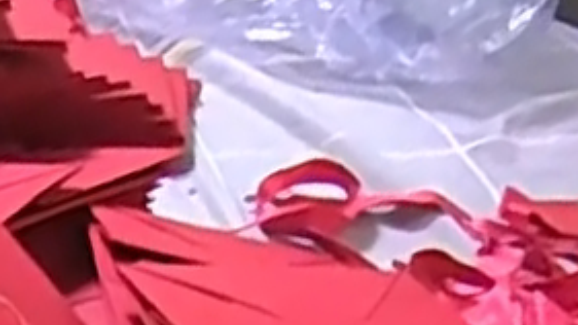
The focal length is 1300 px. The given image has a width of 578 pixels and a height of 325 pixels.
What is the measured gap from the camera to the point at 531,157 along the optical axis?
32.26 inches

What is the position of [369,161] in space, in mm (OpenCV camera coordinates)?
(47, -1, 770)

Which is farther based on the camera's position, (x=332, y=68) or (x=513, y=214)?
(x=332, y=68)

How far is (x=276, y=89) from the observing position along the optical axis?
2.900ft

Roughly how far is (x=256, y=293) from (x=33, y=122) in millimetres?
244

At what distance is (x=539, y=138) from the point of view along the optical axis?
0.836 metres

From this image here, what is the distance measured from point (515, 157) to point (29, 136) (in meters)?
0.299

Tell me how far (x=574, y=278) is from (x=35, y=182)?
275 millimetres

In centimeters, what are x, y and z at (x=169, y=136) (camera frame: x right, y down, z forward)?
(-7.2, -1.6, 78.6)

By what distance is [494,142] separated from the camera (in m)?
0.826

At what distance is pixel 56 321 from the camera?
0.490 m

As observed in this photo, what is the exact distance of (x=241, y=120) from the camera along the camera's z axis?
0.873 metres

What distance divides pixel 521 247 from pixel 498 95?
22.1cm

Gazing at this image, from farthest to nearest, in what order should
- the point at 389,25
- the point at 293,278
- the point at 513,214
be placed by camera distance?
the point at 389,25, the point at 513,214, the point at 293,278

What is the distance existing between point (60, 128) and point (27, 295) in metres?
0.256

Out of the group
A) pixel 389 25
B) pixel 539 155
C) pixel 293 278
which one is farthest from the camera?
pixel 389 25

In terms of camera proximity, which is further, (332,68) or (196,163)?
(332,68)

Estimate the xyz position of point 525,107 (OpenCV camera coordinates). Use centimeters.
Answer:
(15.2, -3.5, 85.1)

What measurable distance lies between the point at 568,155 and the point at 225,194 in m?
0.222

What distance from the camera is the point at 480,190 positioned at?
0.777 metres

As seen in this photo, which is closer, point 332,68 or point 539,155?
point 539,155

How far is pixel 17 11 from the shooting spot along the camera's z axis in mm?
692

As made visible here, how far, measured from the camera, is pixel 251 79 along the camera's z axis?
89.4 centimetres
